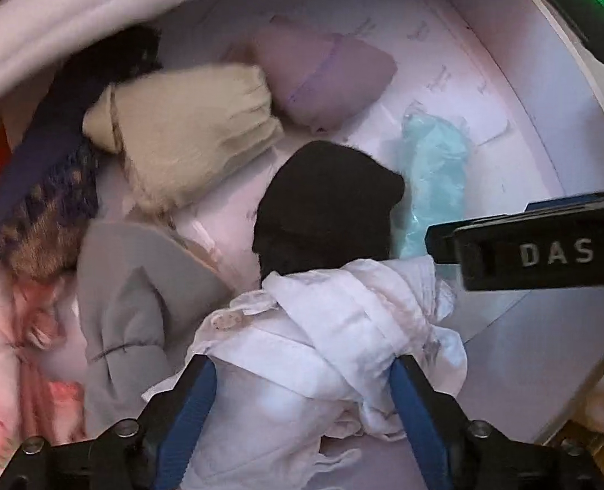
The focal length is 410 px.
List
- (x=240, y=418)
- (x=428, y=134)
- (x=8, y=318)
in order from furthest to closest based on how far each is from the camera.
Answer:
(x=428, y=134) → (x=8, y=318) → (x=240, y=418)

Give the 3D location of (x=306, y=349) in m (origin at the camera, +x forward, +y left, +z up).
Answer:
(0.110, -0.001, -0.029)

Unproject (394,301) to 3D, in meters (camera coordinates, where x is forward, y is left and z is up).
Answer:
(0.122, -0.029, -0.017)

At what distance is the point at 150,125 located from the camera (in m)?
0.17

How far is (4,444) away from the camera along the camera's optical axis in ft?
0.39

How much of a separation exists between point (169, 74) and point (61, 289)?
12.1 cm

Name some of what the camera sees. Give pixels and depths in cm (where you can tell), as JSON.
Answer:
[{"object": "grey cloth", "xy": [125, 303]}, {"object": "dark patterned cloth", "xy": [43, 192], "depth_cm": 15.0}, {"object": "crumpled white garment", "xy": [299, 354], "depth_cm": 10.9}]

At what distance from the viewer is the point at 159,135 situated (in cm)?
16.7

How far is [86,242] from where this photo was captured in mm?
165

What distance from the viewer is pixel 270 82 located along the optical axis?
0.634 ft

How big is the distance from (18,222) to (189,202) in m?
0.08

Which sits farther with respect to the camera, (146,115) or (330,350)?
(146,115)

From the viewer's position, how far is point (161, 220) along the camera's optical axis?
0.616ft

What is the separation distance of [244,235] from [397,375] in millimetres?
127

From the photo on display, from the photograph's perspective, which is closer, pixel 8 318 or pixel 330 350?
pixel 330 350

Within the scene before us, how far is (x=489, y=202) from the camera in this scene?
0.23 metres

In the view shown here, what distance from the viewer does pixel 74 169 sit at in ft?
0.52

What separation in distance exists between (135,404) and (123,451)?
0.254 feet
